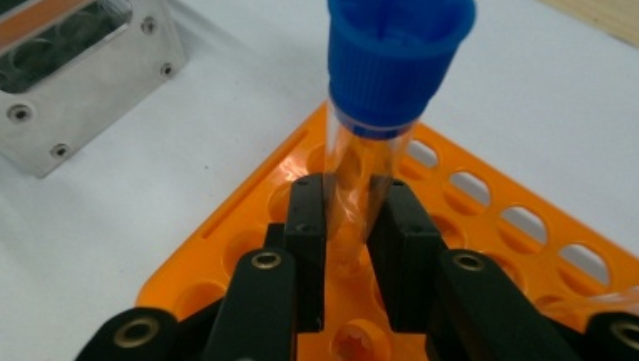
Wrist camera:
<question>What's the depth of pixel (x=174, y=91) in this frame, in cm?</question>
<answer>20.7 centimeters</answer>
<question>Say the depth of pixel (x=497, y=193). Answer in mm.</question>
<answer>134 millimeters</answer>
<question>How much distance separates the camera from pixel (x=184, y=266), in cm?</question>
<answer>11.7 centimeters</answer>
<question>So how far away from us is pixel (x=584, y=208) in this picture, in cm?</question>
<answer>18.8 centimeters</answer>
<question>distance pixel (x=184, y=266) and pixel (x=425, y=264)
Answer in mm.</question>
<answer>80 millimeters</answer>
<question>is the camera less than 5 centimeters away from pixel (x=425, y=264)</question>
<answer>no</answer>
